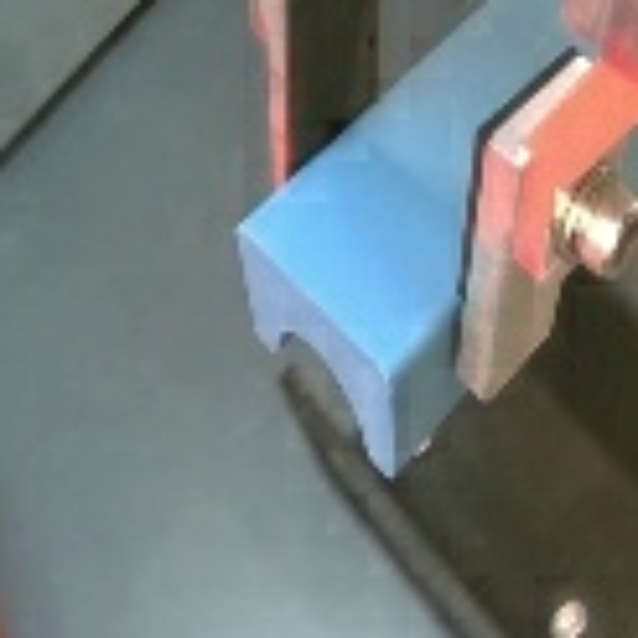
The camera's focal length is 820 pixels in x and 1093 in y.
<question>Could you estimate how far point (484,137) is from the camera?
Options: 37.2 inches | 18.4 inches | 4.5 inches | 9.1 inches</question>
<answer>4.5 inches</answer>
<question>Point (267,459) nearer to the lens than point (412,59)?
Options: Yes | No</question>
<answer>Yes</answer>
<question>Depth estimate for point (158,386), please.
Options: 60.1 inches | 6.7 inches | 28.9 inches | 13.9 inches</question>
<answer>13.9 inches</answer>
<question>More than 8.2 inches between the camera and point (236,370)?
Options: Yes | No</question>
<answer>Yes</answer>
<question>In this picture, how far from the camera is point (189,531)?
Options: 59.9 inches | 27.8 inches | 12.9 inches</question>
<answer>12.9 inches</answer>
